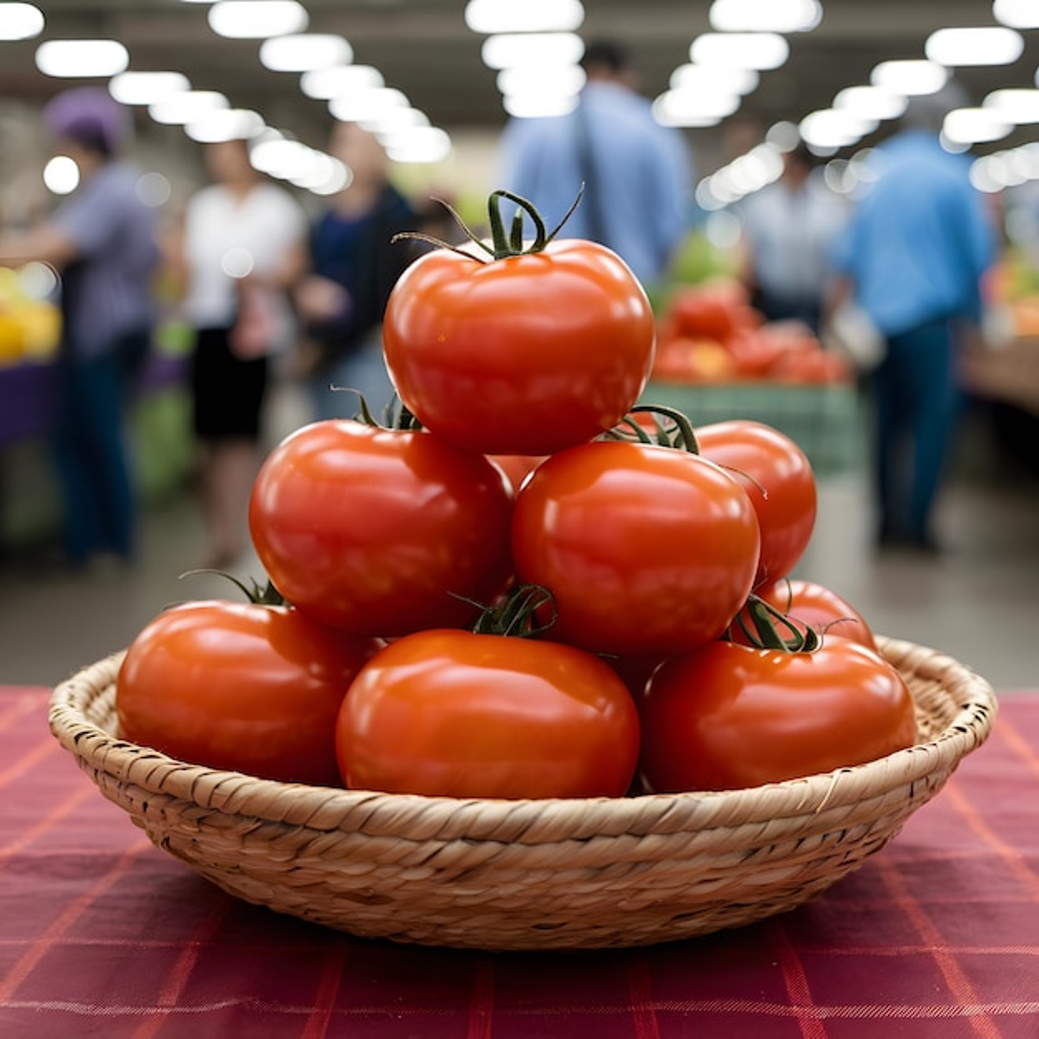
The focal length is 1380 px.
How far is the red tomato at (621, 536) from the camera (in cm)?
84.6
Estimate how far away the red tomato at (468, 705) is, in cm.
77.9
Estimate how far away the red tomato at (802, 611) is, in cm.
103.0
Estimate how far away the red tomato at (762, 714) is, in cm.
84.4
